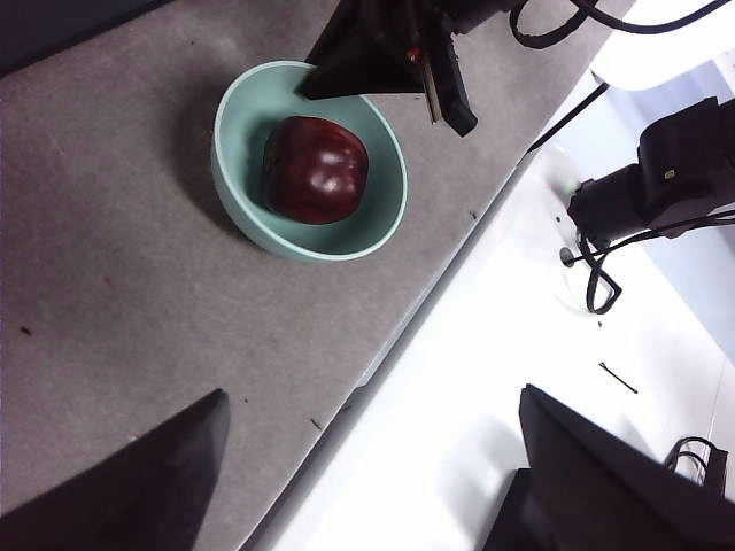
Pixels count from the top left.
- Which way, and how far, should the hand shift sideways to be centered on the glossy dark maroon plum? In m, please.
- left by 0.035 meters
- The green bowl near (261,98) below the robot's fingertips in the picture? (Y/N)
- N
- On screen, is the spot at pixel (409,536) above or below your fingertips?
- below
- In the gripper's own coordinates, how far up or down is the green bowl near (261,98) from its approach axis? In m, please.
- up by 0.061 meters
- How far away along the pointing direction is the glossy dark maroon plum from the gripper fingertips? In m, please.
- 0.187 meters
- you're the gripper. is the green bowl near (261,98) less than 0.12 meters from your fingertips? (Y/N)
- N
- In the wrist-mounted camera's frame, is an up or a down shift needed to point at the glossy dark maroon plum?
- up
